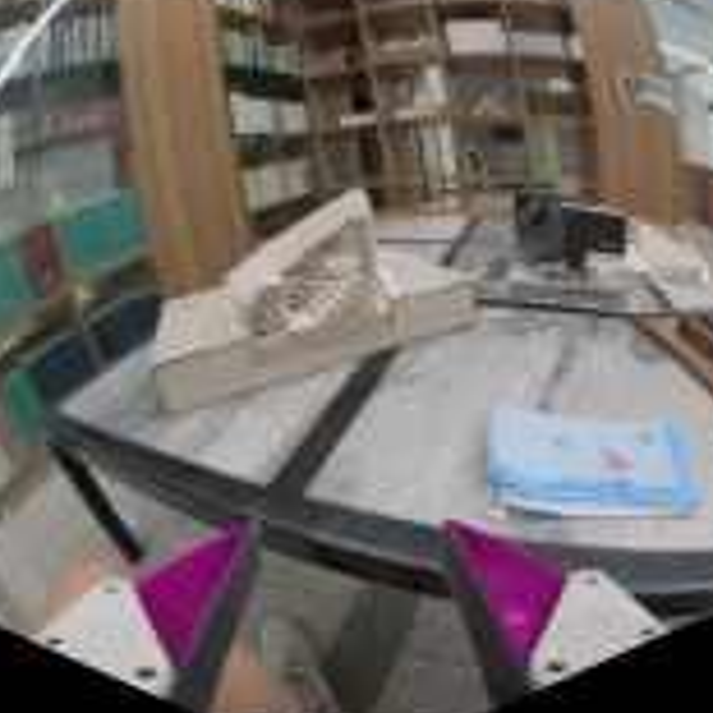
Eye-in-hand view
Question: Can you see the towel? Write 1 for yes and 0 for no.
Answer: 1

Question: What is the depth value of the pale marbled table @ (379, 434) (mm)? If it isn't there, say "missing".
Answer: 474 mm

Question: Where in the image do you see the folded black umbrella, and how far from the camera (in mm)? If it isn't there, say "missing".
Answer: missing

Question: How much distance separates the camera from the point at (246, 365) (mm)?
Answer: 579 mm

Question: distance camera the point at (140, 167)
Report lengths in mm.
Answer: 1493 mm

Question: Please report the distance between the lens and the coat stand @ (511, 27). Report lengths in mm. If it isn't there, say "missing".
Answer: missing

